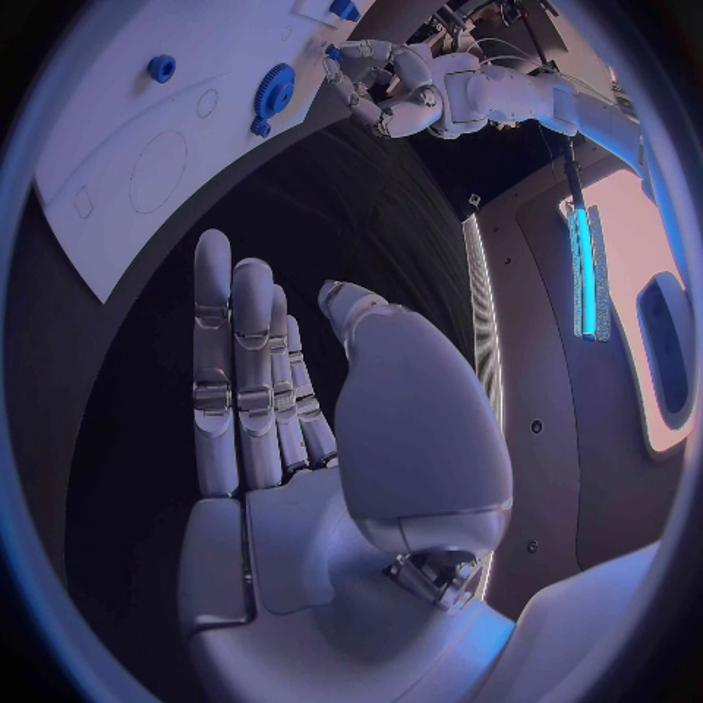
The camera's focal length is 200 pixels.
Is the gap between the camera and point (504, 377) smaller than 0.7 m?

Nope.

